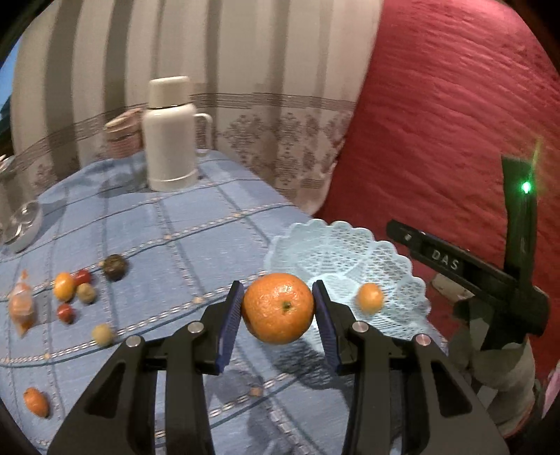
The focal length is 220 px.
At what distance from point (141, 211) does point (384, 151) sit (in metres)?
0.991

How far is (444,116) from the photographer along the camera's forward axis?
618mm

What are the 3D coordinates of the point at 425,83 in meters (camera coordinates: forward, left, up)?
(0.628, -0.671, 0.671)

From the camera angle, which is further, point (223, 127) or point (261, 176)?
point (261, 176)

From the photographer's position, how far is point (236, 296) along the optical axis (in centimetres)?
10.1

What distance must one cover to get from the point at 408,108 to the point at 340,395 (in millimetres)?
1068

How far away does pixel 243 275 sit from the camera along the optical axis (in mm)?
283

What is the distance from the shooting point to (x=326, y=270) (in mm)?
306

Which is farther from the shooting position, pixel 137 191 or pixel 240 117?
pixel 240 117

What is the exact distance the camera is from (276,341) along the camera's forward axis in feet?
0.326

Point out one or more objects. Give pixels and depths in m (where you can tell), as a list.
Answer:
- bagged orange (21, 310)
- red quilt (455, 123)
- light blue lattice basket (350, 252): 0.318 m
- steel bowl (23, 224)
- white thermos (170, 137): 0.356 m
- jar (123, 133): 0.312 m

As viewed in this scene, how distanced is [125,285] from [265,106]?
28.48 inches

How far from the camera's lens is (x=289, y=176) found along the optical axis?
0.895 meters

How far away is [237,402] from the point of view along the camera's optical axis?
0.156 meters

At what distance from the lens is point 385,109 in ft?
2.727

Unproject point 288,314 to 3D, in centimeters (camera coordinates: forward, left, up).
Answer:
(9.8, -0.5, -4.0)

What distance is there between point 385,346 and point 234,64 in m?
0.742

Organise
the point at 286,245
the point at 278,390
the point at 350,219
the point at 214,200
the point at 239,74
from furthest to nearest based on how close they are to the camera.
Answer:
the point at 350,219 → the point at 239,74 → the point at 214,200 → the point at 286,245 → the point at 278,390
